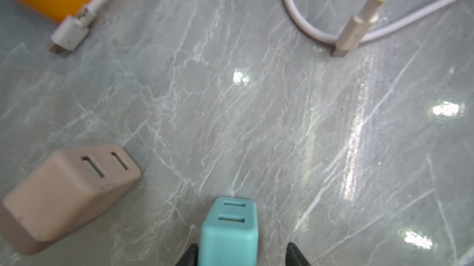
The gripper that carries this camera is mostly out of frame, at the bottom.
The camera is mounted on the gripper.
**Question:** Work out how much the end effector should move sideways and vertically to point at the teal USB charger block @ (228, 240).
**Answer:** Left 0.006 meters and up 0.026 meters.

